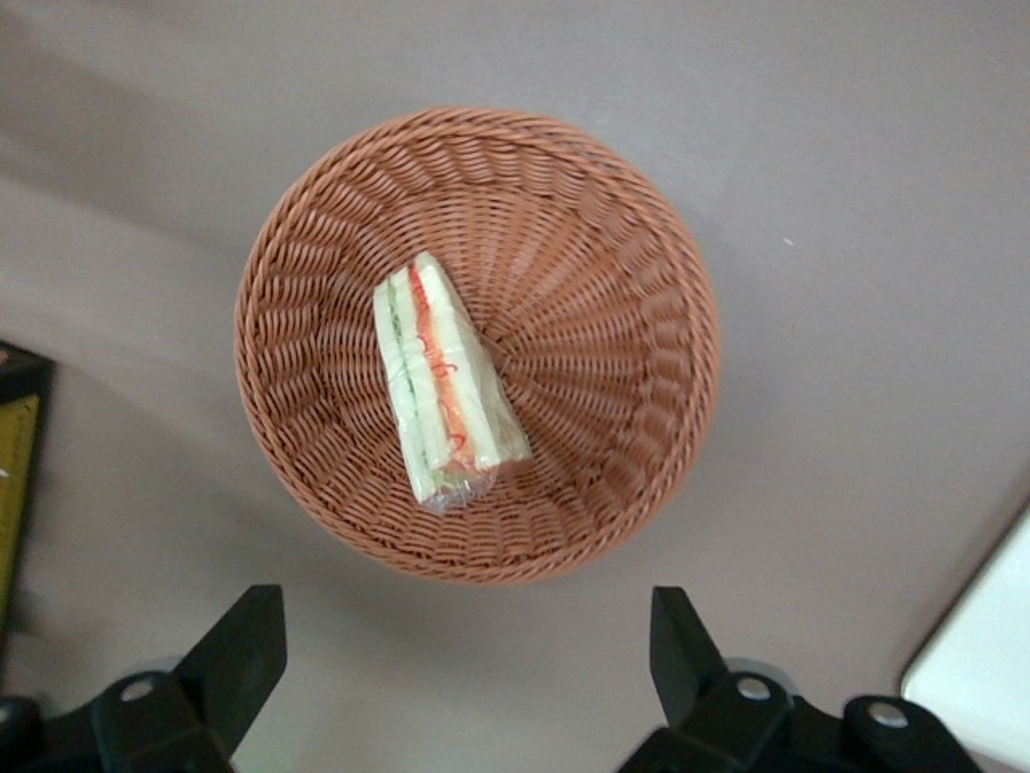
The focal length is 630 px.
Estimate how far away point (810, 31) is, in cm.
36.3
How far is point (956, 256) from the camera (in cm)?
39.3
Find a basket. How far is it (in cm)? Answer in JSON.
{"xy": [644, 306], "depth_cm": 40.2}
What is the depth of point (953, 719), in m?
0.482
